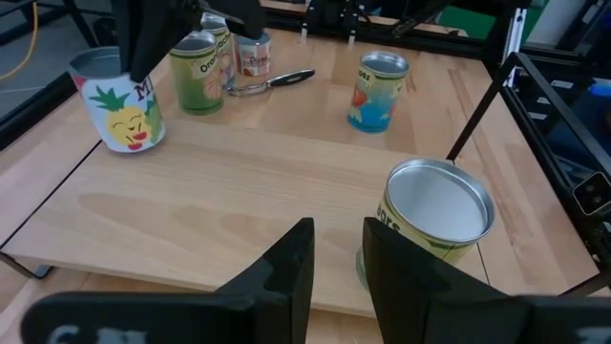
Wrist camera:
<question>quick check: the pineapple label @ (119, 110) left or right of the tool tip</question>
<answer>left</answer>
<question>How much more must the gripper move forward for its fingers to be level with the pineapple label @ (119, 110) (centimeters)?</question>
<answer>19.7</answer>
